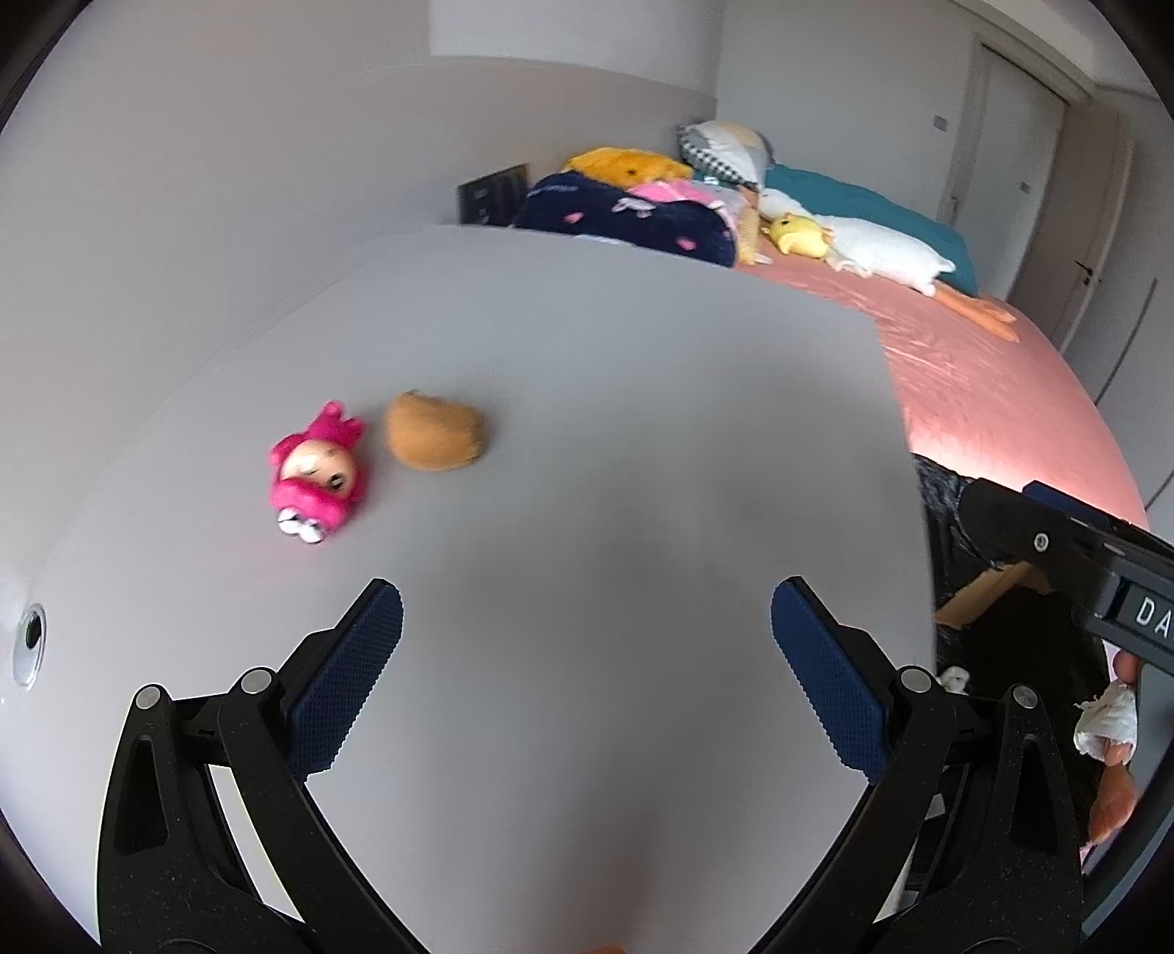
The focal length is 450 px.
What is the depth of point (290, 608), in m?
0.150
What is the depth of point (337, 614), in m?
0.152
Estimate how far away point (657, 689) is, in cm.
14.3
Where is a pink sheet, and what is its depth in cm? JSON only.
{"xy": [968, 409], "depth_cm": 75.9}
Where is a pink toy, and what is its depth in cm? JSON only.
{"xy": [315, 492], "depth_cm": 15.5}
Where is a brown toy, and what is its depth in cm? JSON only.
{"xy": [430, 432], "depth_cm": 18.7}
